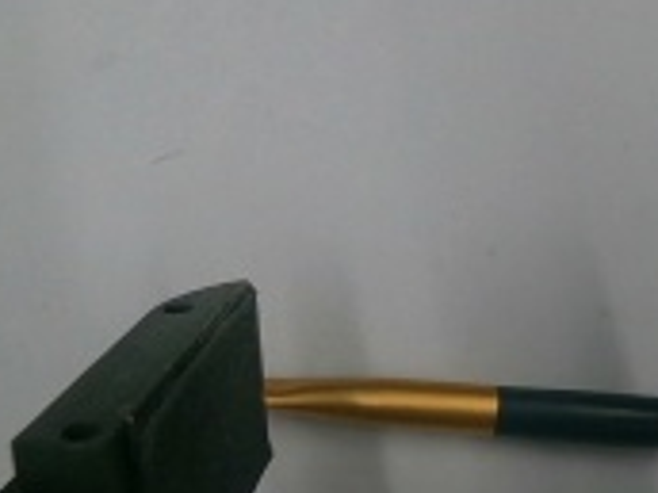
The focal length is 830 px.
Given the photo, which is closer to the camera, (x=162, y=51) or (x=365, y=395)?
(x=365, y=395)

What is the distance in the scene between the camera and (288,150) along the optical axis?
0.14 meters

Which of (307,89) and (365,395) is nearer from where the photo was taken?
(365,395)

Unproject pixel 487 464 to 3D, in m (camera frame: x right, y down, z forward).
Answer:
(0.025, 0.034, 0.125)

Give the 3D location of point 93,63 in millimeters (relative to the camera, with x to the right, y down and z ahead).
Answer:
(-36, -29, 145)

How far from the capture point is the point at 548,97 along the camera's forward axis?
0.462ft

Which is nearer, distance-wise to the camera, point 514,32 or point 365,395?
point 365,395

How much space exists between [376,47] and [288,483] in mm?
73

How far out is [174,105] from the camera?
0.14 metres

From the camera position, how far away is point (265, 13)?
0.15 m

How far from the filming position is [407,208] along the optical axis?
13.7cm

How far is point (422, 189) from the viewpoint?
5.41 inches

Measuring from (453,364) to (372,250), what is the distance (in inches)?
0.88

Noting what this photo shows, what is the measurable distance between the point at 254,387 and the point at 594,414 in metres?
0.05

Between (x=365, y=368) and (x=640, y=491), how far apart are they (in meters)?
0.05

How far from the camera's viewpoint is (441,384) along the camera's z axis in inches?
4.82

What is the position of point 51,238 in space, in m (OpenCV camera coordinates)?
(-0.041, -0.001, 0.138)

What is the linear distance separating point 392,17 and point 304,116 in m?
0.02

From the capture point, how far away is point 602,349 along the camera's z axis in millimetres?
129

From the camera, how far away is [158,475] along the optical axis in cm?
7.2

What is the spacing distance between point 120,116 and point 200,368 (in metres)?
0.07
